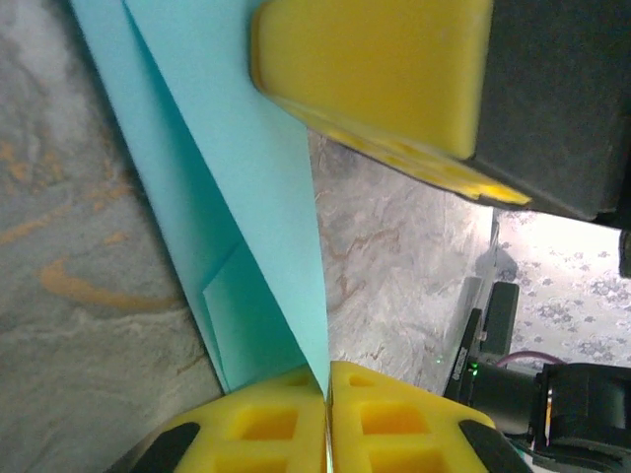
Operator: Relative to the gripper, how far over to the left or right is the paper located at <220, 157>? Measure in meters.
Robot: 0.017 metres left.
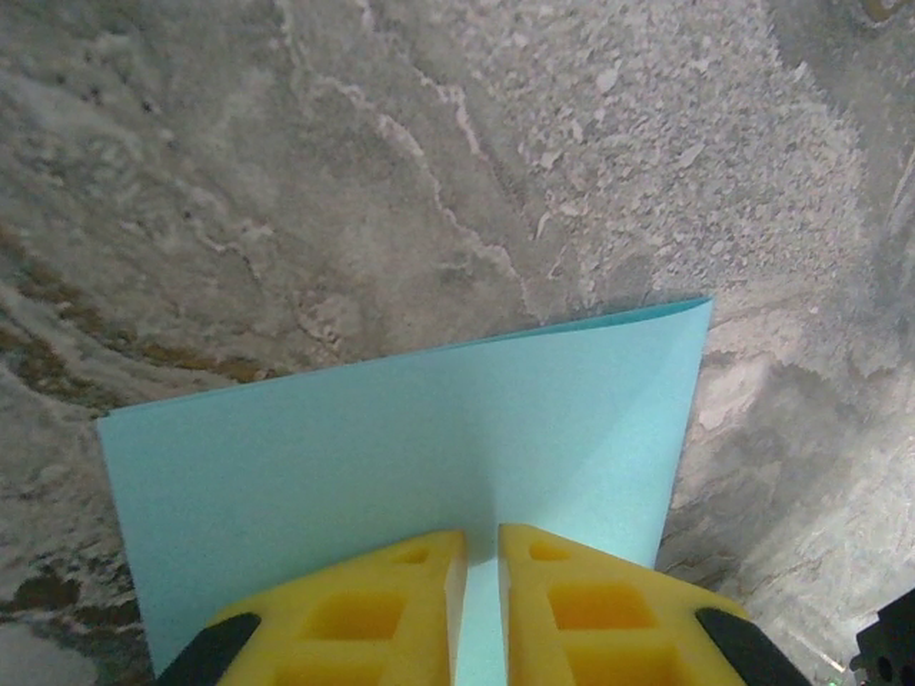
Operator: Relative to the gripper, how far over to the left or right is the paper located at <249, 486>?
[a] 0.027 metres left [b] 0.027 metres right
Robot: [a] 0.027 metres left
